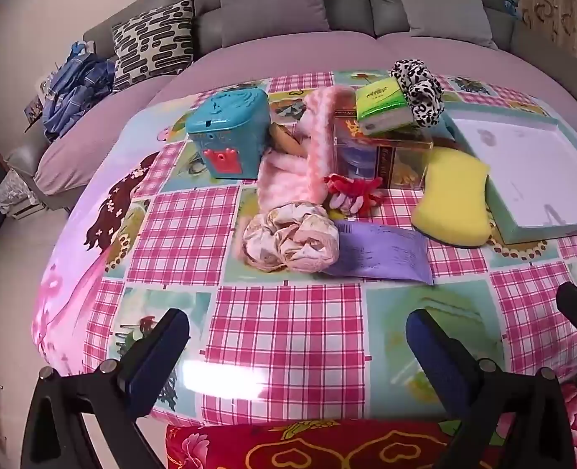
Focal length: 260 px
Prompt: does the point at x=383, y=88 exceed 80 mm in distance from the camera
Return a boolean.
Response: true

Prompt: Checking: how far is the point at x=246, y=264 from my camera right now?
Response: 23.1 cm

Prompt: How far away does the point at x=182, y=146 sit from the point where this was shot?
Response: 37.6 cm

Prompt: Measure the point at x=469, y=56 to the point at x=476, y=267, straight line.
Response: 79.2 cm

